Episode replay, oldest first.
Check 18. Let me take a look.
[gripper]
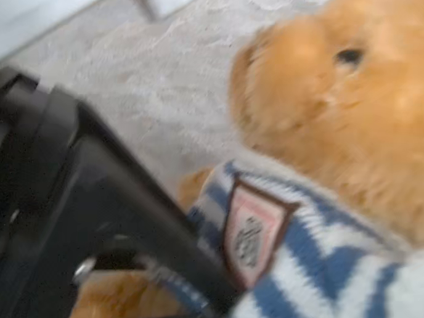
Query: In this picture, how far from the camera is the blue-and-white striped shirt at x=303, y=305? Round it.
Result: 12 centimetres
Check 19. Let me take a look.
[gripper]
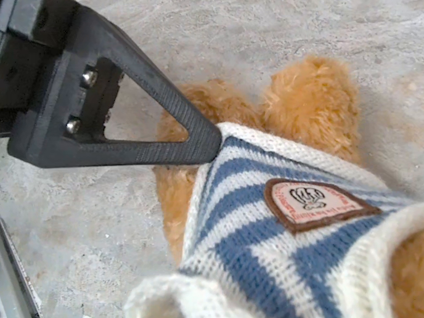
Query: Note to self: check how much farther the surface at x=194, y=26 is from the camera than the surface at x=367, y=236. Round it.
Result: 30 centimetres
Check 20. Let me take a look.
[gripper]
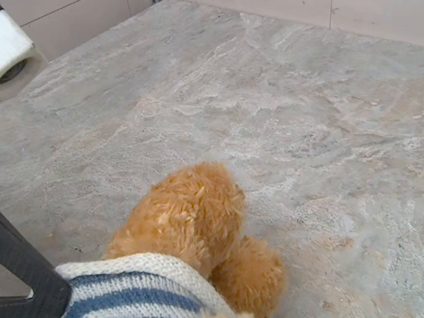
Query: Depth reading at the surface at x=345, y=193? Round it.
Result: 41 centimetres
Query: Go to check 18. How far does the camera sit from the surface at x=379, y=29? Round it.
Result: 15 centimetres
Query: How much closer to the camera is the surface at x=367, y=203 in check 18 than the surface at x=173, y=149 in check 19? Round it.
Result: 4 centimetres
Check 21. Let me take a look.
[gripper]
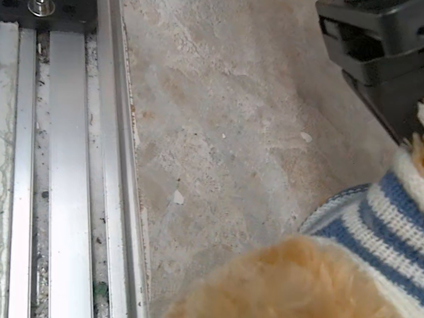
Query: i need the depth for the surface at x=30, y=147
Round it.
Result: 25 centimetres
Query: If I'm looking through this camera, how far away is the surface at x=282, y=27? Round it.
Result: 35 centimetres
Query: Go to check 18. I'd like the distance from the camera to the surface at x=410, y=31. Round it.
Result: 14 centimetres
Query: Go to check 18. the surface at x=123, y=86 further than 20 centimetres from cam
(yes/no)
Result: yes
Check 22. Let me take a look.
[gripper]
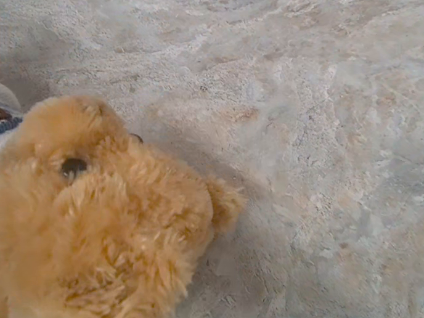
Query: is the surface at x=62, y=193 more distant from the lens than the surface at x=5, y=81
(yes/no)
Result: no
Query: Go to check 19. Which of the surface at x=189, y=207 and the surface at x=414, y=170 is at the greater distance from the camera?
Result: the surface at x=414, y=170
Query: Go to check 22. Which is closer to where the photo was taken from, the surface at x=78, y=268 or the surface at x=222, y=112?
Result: the surface at x=78, y=268
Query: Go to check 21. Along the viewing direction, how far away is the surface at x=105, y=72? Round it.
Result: 29 centimetres
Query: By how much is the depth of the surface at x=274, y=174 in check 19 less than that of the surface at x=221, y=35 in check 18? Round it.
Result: 22 centimetres
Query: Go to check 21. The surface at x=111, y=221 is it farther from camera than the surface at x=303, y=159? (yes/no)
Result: no
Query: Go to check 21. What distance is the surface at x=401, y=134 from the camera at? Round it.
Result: 16 centimetres
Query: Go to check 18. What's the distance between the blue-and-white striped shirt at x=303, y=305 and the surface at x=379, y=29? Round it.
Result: 9 centimetres
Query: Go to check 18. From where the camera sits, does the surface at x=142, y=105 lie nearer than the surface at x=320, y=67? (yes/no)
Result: no
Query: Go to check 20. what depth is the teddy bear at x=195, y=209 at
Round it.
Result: 24 centimetres
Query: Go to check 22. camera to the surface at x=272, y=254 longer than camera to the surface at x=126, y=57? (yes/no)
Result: no
